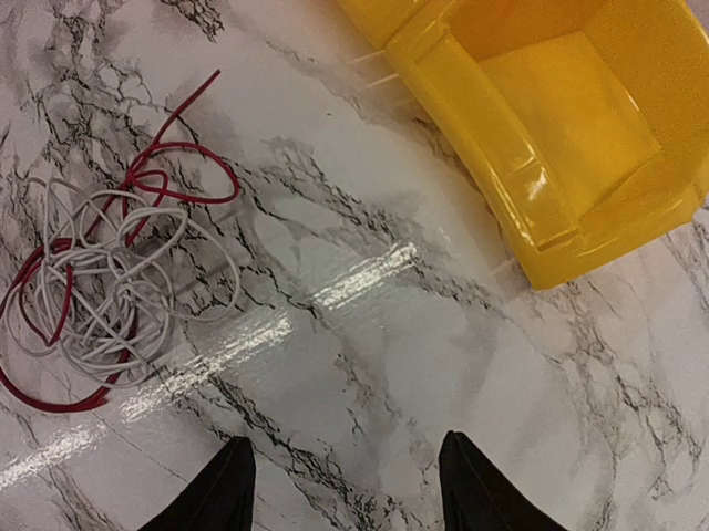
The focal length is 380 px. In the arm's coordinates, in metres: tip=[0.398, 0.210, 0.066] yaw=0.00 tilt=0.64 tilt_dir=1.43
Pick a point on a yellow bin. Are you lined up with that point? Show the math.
Yellow bin: at (569, 104)
Spot straight below the gripper: (334, 413)
Gap right in the image ≈ 0.135 m
Gap up in the image ≈ 0.155 m
Image right, in the arm's axes = (cos(yaw), sin(yaw)) = (cos(0.00), sin(0.00)) = (1.000, 0.000)
Image up, in the arm's axes = (-sin(yaw), cos(yaw)) = (0.000, 1.000)
Move = gap right × image right + gap up × image up = 0.135 × (1.000, 0.000) + 0.155 × (0.000, 1.000) = (0.135, 0.155) m
Target = tip + move = (0.398, 0.210) + (0.135, 0.155) = (0.533, 0.365) m
Length of the move = √(0.135² + 0.155²) = 0.206 m
Lined up (within 0.02 m)? 0.206 ≥ 0.02, so no
